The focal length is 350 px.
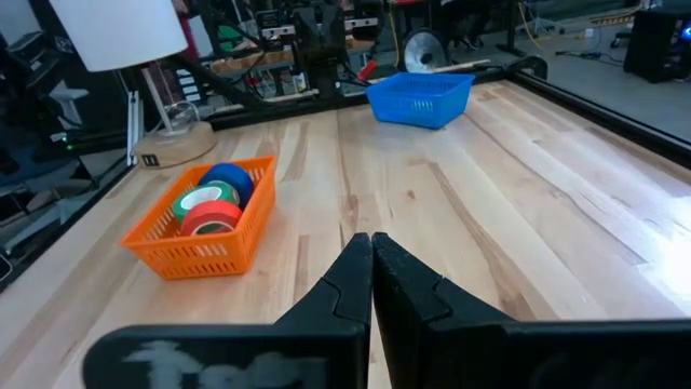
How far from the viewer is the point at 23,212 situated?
2.394 m

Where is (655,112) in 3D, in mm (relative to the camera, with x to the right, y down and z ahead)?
(1989, -510, 2221)

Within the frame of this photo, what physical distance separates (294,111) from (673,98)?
9.439 ft

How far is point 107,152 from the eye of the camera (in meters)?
0.734

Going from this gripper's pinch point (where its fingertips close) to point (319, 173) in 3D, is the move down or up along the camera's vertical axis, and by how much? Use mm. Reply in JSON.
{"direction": "up", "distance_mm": 45}

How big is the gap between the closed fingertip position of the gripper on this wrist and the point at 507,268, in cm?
21.6

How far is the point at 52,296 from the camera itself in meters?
0.345

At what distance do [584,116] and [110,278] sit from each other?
2.056ft

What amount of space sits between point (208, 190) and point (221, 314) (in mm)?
140

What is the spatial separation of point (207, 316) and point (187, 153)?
382 mm

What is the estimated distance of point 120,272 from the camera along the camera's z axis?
36.1cm

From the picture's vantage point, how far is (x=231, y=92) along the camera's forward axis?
2.276ft

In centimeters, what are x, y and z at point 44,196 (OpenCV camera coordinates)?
(-212.7, 2.3, 246.9)

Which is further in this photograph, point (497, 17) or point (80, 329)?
point (497, 17)

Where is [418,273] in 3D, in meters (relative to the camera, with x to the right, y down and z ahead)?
(0.016, 0.018, 0.078)

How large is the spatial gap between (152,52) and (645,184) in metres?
0.638

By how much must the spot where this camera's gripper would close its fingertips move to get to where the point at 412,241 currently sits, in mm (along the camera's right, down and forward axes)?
(54, 27, 221)

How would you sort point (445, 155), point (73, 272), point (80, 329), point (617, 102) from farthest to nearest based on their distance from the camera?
point (617, 102) → point (445, 155) → point (73, 272) → point (80, 329)

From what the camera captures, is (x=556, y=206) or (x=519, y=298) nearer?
(x=519, y=298)

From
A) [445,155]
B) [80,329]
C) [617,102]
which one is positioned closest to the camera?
[80,329]

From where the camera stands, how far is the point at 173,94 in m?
0.634

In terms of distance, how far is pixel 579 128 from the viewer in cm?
47.1

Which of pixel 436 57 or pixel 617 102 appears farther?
pixel 436 57

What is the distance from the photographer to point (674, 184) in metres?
0.337

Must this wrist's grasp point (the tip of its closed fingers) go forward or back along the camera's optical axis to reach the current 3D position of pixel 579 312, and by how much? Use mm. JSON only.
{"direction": "forward", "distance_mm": 129}

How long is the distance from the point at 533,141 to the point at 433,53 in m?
3.122

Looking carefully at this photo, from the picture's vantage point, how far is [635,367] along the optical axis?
0.036m
